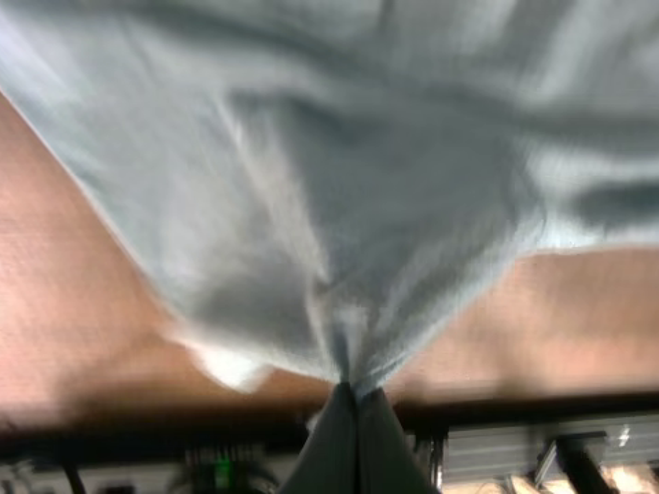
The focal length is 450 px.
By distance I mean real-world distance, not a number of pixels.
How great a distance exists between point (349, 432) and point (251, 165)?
0.15 m

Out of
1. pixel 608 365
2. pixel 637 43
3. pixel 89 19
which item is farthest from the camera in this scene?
pixel 608 365

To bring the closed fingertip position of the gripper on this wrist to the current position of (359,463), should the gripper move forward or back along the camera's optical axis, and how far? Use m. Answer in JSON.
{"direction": "back", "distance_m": 0.033}

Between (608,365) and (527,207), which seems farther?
(608,365)

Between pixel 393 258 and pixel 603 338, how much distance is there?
0.563 ft

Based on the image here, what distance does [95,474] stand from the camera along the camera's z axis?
0.827 feet

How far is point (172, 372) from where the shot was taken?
25.4 centimetres

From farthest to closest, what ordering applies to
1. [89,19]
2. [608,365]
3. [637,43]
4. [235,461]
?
[608,365] → [235,461] → [637,43] → [89,19]

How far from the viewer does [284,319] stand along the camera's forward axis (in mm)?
232

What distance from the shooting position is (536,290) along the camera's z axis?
25.5 cm

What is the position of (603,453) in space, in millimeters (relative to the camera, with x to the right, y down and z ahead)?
(209, 158, 322)

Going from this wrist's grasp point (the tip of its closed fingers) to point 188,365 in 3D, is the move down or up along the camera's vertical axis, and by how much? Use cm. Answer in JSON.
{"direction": "down", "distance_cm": 3.2}

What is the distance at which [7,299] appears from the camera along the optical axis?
0.22m

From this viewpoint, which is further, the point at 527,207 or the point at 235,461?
the point at 235,461

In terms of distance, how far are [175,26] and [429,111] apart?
0.353 ft

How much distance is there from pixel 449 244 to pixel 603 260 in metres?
0.10

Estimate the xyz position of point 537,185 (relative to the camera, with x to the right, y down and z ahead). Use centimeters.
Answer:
(10.6, -3.1, 21.8)

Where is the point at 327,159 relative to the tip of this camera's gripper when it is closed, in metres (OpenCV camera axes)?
(-0.007, -0.073, 0.105)

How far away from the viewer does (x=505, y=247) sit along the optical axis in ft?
0.74

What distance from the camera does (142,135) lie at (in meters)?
0.19

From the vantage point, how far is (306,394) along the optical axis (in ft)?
0.90

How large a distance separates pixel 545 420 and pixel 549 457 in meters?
0.03

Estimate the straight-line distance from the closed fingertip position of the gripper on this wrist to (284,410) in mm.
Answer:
199

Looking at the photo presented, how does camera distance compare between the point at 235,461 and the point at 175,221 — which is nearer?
the point at 175,221

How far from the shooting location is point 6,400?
0.25 metres

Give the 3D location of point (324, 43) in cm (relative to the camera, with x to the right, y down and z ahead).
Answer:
(-0.2, -7.9, 17.4)

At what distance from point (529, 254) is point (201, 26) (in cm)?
19.4
